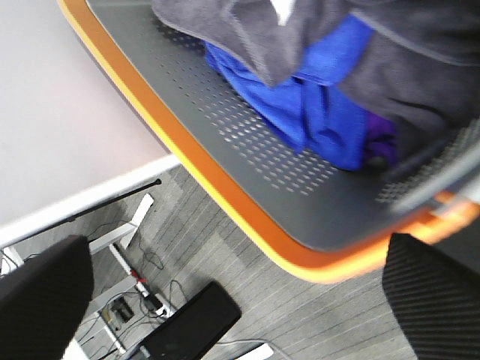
Operator: The greyish-lavender towel at [420, 68] is the target. How far do I shift sideways and vertically to align?
a: 0.150 meters to the right and 0.037 meters up b: 0.150 meters to the right and 0.037 meters down c: 0.150 meters to the left and 0.037 meters down d: 0.150 meters to the left and 0.037 meters up
Robot: a
Operator: Whether the blue cloth at [314, 106] is to the gripper's right.
a: No b: Yes
Robot: b
Operator: how much further forward from the fingertips to the greyish-lavender towel at [420, 68]
a: 0.450 meters b: 0.206 meters
Robot: b
